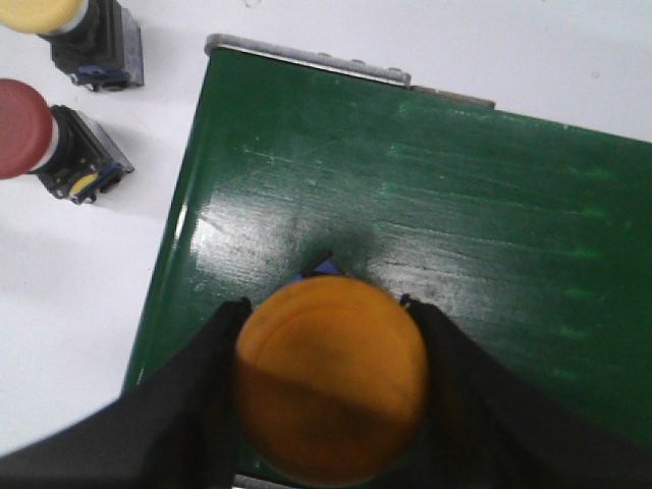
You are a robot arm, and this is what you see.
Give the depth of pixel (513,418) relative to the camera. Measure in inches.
approximately 2.9 in
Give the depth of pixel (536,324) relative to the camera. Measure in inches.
approximately 7.0 in
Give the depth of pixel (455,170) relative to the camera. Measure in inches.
approximately 7.2 in
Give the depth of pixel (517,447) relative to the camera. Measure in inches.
approximately 2.7 in
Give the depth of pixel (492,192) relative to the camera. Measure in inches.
approximately 7.2 in
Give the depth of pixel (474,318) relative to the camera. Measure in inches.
approximately 7.0 in
